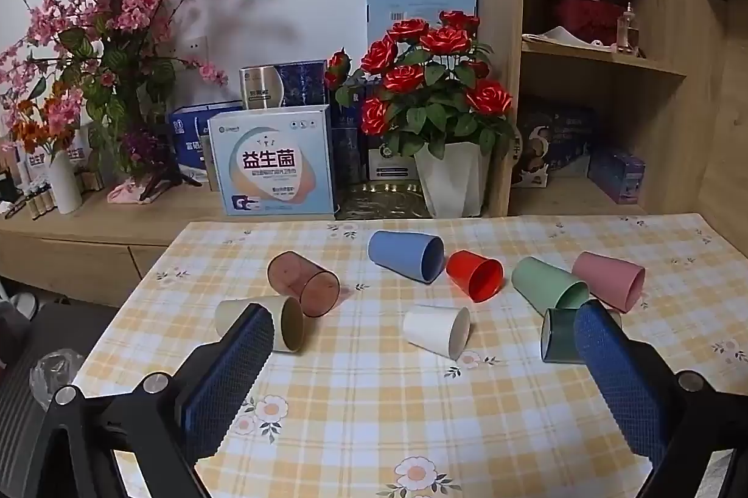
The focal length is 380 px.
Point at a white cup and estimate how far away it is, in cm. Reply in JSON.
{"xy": [439, 329], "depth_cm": 40.4}
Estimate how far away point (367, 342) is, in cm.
44.7
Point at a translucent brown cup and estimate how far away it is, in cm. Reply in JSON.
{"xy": [297, 276], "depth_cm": 47.2}
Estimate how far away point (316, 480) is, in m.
0.268
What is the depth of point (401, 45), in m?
0.629
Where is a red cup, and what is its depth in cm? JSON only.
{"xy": [476, 274], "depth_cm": 54.3}
